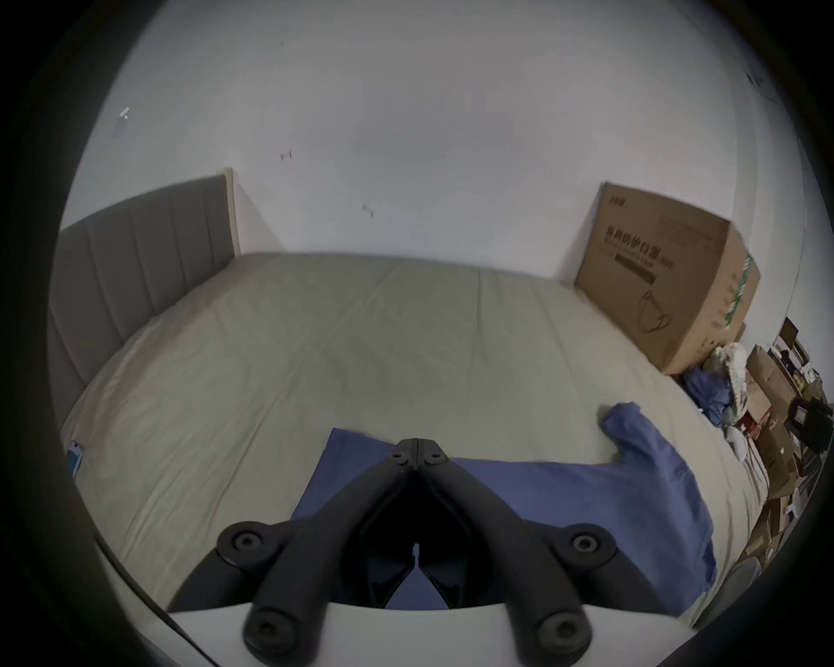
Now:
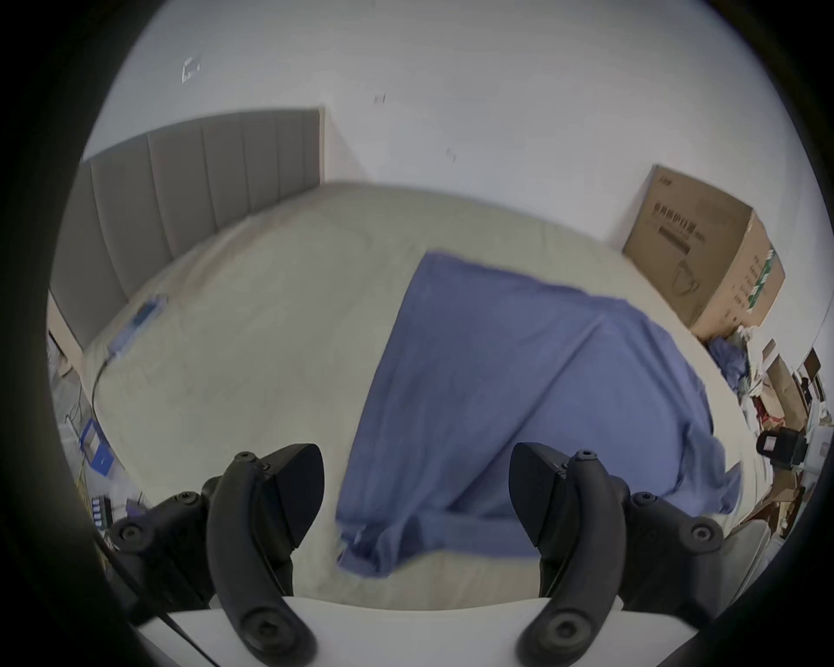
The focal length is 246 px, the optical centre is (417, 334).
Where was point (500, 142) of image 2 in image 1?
[422, 187]
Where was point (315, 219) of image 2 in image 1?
[205, 332]
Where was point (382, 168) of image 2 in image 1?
[296, 234]
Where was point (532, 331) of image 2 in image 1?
hidden
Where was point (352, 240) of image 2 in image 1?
[231, 372]
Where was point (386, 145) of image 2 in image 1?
[297, 207]
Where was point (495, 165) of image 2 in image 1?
[419, 214]
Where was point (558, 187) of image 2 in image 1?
[495, 228]
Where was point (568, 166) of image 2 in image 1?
[504, 202]
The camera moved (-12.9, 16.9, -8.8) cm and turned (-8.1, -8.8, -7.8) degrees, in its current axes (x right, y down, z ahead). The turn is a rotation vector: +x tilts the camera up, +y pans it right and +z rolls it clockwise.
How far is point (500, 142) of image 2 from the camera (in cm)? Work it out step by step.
Match in image 1: (422, 187)
Lens distortion: too large to triangulate
Depth by eye: about 76.7 cm
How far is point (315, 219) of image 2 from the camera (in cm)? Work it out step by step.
Match in image 1: (205, 332)
Lens distortion: too large to triangulate
Depth by eye: about 55.7 cm
